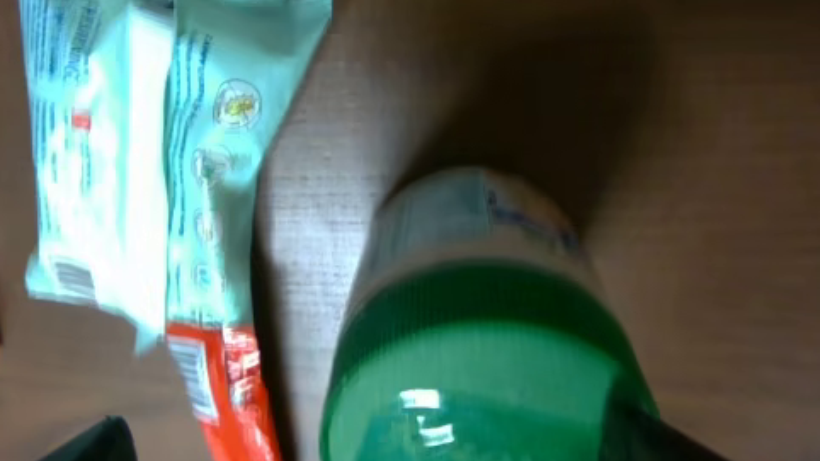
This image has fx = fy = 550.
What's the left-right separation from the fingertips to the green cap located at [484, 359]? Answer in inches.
From here, 0.9in right.
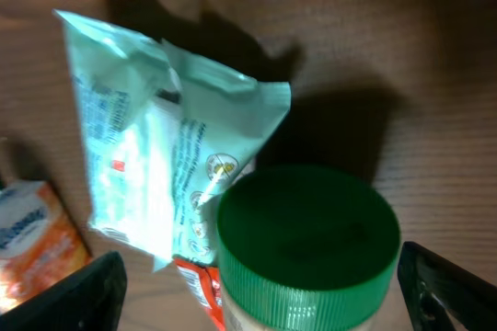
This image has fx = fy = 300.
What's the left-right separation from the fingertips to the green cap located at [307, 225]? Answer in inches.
From here, 0.7in right.
